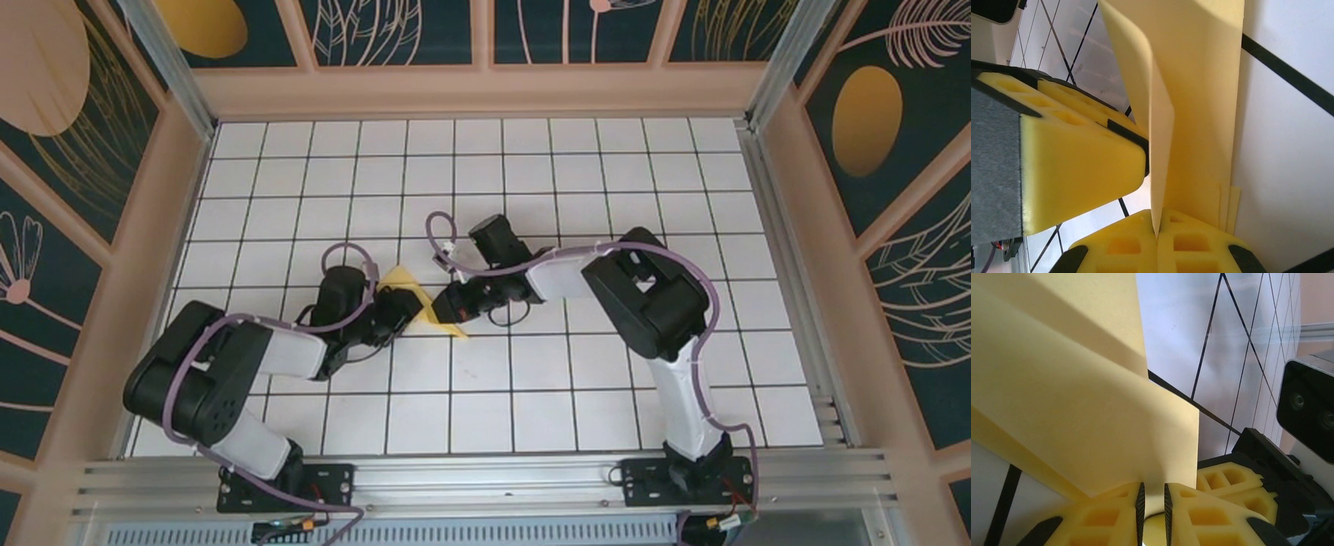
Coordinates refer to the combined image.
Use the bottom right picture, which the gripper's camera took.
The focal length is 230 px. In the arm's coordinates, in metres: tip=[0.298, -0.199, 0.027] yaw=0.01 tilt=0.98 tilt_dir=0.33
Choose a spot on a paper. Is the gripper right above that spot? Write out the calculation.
Paper: at (1084, 404)
Where the gripper would land: (1146, 489)
Offset right in the image ≈ -0.022 m
Offset up in the image ≈ 0.039 m
Image right, in the arm's axes = (cos(yaw), sin(yaw)) = (cos(0.01), sin(0.01)) = (1.000, 0.010)
Image up, in the arm's axes = (-sin(yaw), cos(yaw)) = (-0.010, 1.000)
Move = offset right × image right + offset up × image up = -0.022 × (1.000, 0.010) + 0.039 × (-0.010, 1.000) = (-0.022, 0.039) m
New position = tip + move = (0.298, -0.199) + (-0.022, 0.039) = (0.276, -0.160) m
Length of the move = √((-0.022)² + 0.039²) = 0.045 m
Lined up (within 0.02 m)? 0.045 ≥ 0.02, so no
